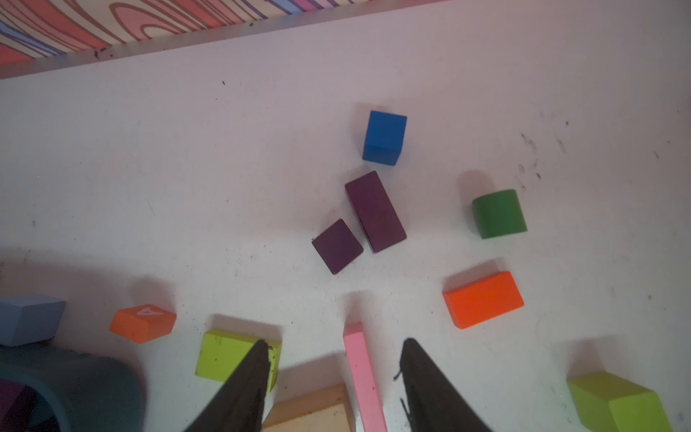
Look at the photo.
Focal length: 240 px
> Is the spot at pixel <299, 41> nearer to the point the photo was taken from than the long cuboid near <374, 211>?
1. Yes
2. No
2. No
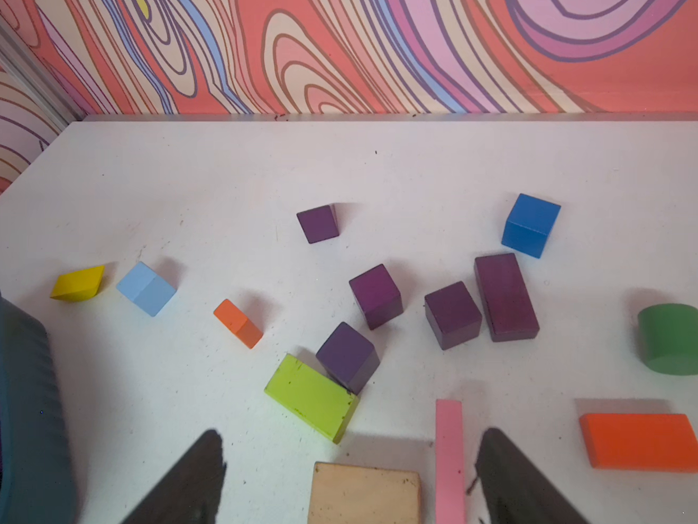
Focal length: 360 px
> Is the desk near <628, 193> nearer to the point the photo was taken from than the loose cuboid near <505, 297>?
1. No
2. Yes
1. No
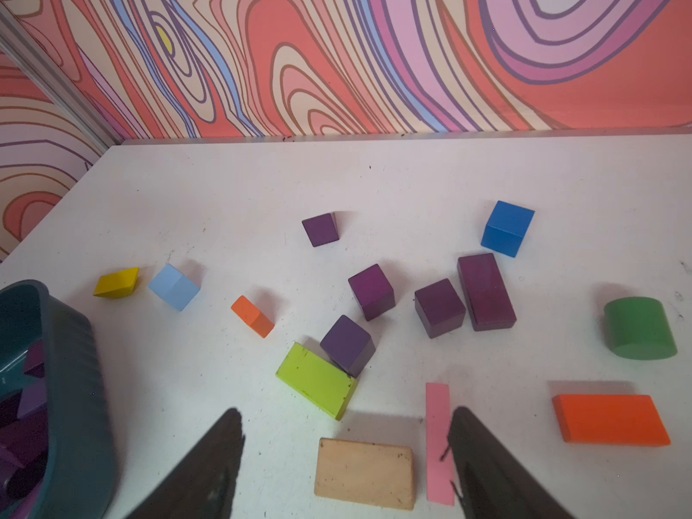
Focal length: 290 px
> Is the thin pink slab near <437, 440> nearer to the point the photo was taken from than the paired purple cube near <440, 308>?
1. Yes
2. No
1. Yes
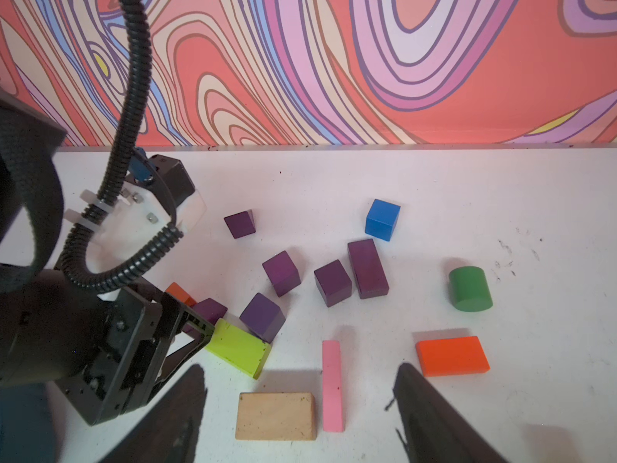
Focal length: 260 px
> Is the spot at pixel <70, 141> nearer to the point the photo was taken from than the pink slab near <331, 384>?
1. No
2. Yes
1. No
